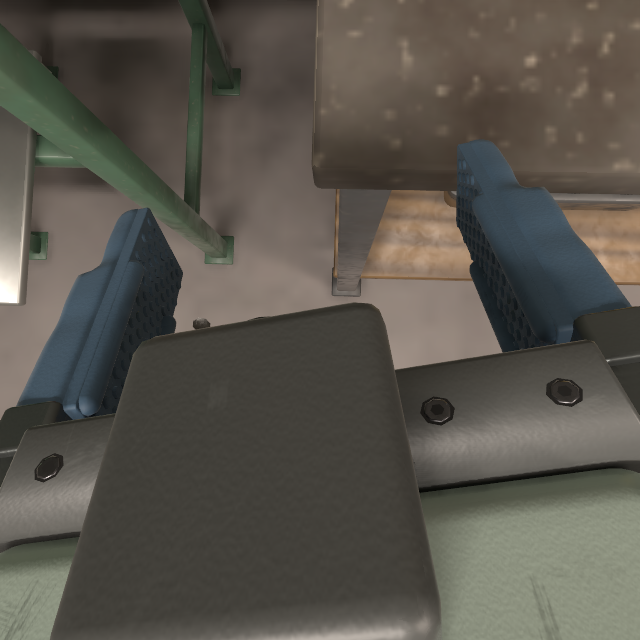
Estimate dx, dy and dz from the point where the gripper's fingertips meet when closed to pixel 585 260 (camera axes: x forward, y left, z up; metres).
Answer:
(-0.058, -0.058, -0.022)

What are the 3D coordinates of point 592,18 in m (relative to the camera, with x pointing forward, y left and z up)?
(0.286, -0.163, 0.180)

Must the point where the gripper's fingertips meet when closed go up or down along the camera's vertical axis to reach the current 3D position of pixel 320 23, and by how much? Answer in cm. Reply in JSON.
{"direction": "up", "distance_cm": 14.7}

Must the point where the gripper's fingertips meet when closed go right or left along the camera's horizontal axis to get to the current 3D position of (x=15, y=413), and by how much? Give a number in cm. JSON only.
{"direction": "left", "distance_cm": 5.7}

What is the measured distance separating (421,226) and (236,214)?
0.474 m

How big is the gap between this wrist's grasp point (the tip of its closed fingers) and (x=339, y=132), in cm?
15.5

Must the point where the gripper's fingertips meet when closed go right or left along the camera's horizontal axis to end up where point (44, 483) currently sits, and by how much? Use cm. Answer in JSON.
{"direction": "left", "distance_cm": 3.8}

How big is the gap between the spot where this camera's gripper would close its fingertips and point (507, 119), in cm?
19.3

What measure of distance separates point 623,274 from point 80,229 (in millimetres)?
1202

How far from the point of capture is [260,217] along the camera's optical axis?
1.161 m

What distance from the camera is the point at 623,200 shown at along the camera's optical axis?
0.772 metres

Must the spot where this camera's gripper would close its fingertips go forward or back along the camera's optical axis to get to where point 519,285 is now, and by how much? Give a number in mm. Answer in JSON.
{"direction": "back", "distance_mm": 56}

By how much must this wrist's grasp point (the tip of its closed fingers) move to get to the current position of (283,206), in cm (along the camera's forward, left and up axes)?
(100.6, 8.5, 24.2)

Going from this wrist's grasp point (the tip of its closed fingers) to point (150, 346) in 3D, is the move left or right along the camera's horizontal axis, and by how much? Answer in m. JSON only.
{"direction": "left", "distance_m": 0.016}

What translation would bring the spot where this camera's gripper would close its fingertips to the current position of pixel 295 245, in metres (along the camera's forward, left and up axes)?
(1.000, 0.055, 0.146)

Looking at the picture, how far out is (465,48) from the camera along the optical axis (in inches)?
11.30

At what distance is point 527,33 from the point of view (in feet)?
0.940

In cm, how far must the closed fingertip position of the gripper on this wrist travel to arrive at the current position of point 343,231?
40.4

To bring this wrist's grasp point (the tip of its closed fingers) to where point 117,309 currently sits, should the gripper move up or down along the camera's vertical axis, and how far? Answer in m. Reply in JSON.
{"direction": "down", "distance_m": 0.032}
